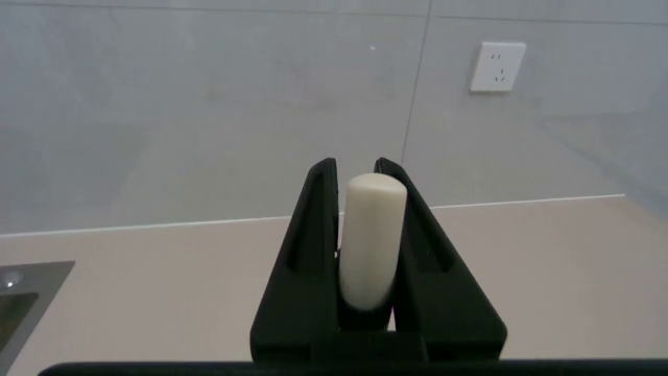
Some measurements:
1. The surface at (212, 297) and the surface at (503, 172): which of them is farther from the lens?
surface at (503, 172)
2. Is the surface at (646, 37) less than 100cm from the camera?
yes
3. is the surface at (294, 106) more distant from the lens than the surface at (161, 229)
no
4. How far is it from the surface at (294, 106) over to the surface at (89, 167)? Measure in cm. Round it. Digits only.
37
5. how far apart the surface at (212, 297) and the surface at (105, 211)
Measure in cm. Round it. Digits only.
28
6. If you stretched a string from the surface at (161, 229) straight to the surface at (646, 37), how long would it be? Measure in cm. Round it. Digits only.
97
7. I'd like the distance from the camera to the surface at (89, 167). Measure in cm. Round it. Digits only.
58
